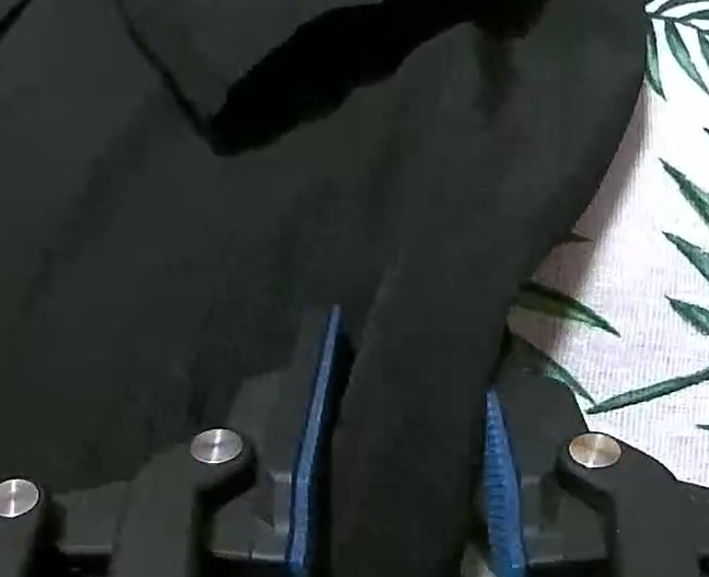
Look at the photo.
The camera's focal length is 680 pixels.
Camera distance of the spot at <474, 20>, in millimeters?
154
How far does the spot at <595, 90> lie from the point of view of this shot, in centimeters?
14.0
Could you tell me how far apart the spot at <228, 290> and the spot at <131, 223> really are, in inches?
1.2
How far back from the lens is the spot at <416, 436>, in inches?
4.0
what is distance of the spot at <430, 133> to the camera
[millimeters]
140
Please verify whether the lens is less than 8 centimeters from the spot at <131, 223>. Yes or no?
No
